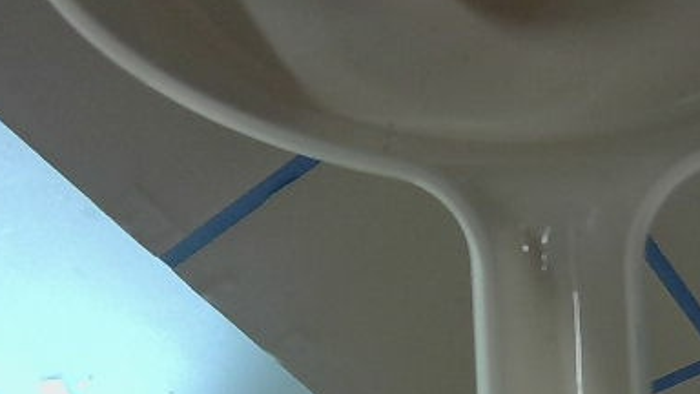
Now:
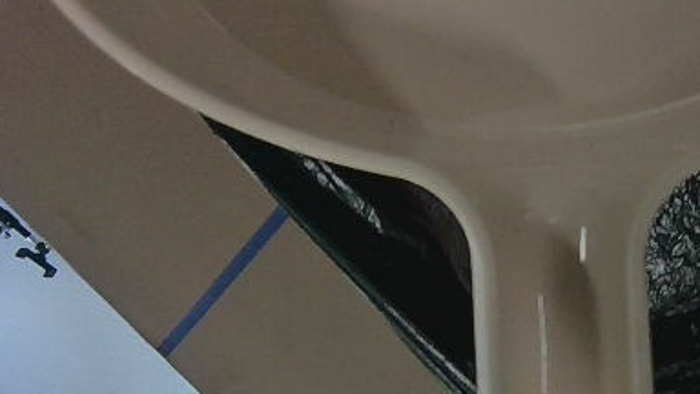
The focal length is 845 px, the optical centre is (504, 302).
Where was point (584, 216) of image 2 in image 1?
moved
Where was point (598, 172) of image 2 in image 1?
moved
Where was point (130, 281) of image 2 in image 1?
out of view
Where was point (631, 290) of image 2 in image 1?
moved
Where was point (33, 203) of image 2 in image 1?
out of view
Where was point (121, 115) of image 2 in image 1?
out of view
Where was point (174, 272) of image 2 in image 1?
out of view
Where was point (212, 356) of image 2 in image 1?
out of view
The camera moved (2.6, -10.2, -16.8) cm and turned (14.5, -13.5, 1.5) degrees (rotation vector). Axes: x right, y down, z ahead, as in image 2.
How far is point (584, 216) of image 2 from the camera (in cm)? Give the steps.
In image 1: it moved, so can't triangulate
Estimated depth ≈ 15.1 cm
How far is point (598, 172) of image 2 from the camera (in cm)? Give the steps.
In image 1: it moved, so can't triangulate
Estimated depth ≈ 15.4 cm
